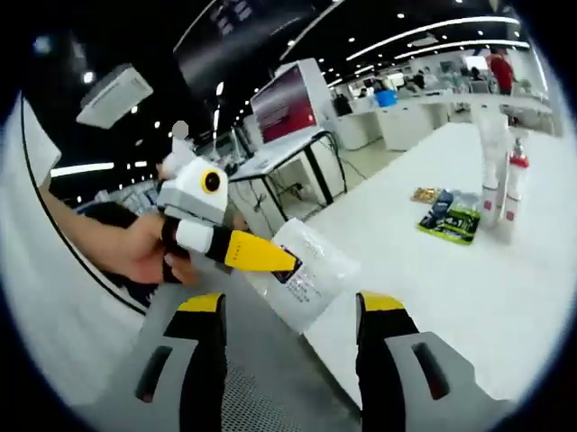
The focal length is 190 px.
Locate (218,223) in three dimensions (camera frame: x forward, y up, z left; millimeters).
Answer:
(211, -13, 83)

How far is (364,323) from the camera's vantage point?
0.230ft

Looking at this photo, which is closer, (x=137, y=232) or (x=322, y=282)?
(x=322, y=282)

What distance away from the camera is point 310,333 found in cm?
22.7

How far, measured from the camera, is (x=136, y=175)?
422.1 centimetres

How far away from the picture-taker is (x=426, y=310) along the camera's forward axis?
16.9 cm

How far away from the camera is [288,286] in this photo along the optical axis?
12.3 cm

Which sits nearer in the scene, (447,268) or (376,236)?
(447,268)

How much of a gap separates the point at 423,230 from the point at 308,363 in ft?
0.92

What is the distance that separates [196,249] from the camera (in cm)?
13.1

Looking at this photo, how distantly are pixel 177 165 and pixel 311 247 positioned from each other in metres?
0.17

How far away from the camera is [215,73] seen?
21.87 inches

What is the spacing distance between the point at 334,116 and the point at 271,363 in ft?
13.94

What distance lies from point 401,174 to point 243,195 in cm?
152.3

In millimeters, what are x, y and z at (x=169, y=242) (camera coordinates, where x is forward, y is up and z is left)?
(148, -27, 109)

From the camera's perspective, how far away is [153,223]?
15.4 cm

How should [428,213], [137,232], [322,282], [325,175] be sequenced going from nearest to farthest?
[322,282], [137,232], [428,213], [325,175]

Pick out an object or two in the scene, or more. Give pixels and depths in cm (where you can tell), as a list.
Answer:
- bottles (490,184)
- whole packet (308,274): 12.0 cm
